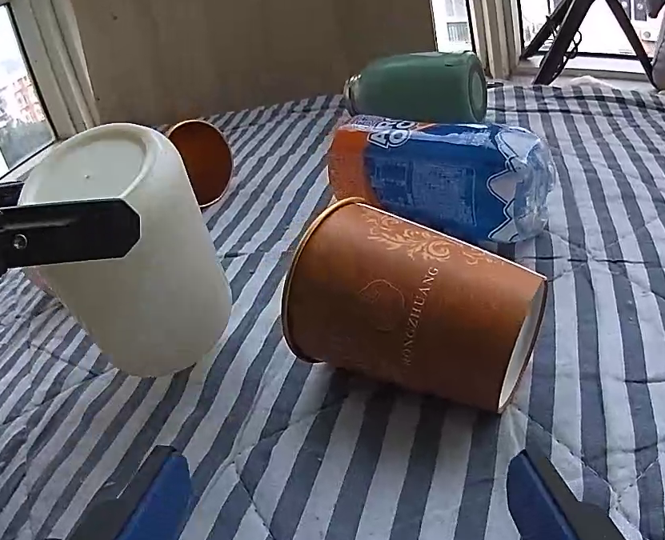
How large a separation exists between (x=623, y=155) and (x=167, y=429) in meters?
0.368

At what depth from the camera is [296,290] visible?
0.592 feet

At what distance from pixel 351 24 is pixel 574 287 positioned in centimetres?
45.7

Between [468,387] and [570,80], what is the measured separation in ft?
1.728

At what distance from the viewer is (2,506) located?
0.591 ft

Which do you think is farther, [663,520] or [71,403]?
[71,403]

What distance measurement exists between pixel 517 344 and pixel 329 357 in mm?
74

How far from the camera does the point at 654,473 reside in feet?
0.444

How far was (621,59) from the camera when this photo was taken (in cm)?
54.5

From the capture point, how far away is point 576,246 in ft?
0.834

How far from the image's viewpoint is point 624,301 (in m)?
0.210

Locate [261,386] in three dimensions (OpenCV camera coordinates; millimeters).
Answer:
(-32, 52, 216)

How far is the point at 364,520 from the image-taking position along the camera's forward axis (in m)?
0.152

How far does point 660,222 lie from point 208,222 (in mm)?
321

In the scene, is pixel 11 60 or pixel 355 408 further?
pixel 11 60

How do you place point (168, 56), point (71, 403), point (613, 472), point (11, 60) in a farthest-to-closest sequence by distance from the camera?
1. point (11, 60)
2. point (168, 56)
3. point (71, 403)
4. point (613, 472)

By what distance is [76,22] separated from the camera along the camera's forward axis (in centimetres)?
66.5

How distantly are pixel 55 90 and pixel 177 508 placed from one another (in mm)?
922

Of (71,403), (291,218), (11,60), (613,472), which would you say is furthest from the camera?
(11,60)

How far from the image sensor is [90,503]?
0.578ft

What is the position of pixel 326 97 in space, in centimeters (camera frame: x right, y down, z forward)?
(-0.8, -20.9, 57.3)

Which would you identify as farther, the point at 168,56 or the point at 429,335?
the point at 168,56

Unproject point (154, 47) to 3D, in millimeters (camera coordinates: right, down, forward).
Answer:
(-264, -336, 650)
